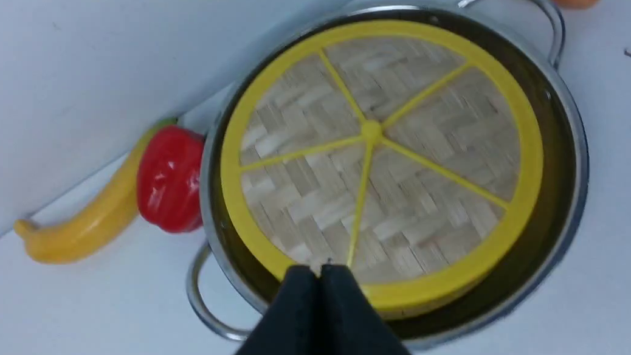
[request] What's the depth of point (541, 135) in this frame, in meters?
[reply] about 0.387 meters
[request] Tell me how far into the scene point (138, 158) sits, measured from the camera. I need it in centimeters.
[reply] about 47.7 centimeters
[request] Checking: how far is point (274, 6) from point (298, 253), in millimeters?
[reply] about 210 millimeters
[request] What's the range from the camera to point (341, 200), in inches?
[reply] about 14.7 inches
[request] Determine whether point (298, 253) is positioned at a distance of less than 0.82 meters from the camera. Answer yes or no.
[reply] yes
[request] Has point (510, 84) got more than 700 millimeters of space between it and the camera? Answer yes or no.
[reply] no
